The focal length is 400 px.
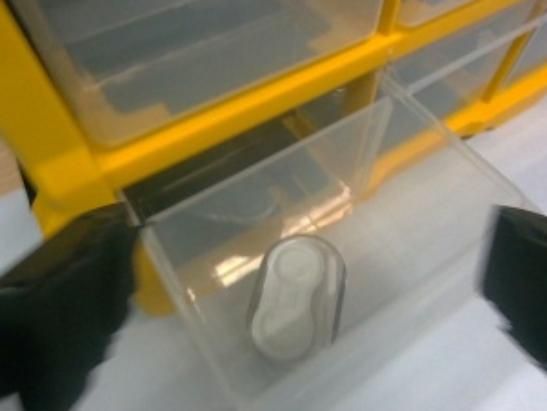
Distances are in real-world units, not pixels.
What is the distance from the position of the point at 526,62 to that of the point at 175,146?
25.8 centimetres

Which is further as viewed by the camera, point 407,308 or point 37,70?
point 407,308

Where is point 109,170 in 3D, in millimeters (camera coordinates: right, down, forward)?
(-50, -11, 121)

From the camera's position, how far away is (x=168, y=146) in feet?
0.421

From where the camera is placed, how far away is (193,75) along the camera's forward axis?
0.402 ft

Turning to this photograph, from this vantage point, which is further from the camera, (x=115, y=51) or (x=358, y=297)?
(x=358, y=297)

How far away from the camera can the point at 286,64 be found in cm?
14.0

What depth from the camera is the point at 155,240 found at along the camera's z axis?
0.123 m

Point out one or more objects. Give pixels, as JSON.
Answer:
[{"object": "drawer", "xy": [309, 237]}]

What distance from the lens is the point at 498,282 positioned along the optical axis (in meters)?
0.085

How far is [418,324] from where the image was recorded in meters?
0.215

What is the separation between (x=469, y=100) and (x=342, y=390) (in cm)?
20.0

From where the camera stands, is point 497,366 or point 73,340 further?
point 497,366

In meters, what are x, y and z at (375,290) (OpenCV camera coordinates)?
(0.058, 0.048, 0.226)

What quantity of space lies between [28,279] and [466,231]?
9.59 inches

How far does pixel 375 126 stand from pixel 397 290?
0.333 feet

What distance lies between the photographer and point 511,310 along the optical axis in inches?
3.23

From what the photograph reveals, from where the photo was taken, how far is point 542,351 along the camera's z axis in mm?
75
